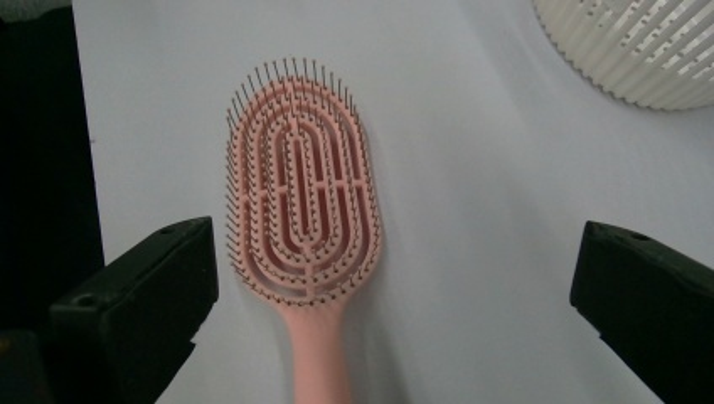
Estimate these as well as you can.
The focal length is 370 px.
Locate a brush with one point. (Use n/a if it's out of view.)
column 302, row 194

What's the camera depth reading for point column 17, row 106, in centimetres? Digits only.
21.6

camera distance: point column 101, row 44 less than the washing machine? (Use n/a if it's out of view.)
n/a

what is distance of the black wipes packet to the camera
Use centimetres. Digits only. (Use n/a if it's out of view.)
n/a

